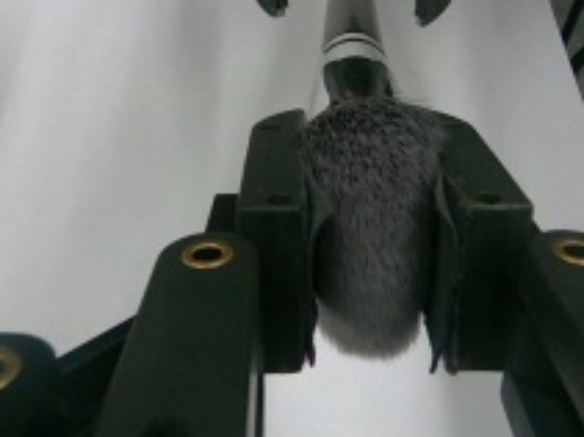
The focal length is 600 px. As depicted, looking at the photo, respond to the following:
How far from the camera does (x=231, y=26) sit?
0.28m

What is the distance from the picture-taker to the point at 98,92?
0.26 meters

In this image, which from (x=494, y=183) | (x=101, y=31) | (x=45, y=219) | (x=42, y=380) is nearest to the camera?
(x=42, y=380)

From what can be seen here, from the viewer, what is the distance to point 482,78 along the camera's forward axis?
0.884 ft

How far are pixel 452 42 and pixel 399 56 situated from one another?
2.8 centimetres

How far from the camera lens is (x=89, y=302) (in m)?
0.21

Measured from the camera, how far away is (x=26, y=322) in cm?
20.9

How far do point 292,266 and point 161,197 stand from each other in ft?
0.52

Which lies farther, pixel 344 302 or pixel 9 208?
pixel 9 208

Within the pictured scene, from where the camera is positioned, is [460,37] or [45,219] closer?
[45,219]

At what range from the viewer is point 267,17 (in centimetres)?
28.5

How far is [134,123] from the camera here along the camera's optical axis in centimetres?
25.2

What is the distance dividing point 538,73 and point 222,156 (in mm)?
151

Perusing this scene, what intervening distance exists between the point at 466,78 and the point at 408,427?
15.7 cm

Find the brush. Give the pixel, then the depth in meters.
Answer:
(366,217), 0.093 meters

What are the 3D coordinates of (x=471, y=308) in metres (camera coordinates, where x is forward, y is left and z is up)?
(0.087, -0.026, -0.013)

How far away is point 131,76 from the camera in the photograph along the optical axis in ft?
0.87

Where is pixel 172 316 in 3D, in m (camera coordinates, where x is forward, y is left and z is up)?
(0.068, 0.013, -0.011)
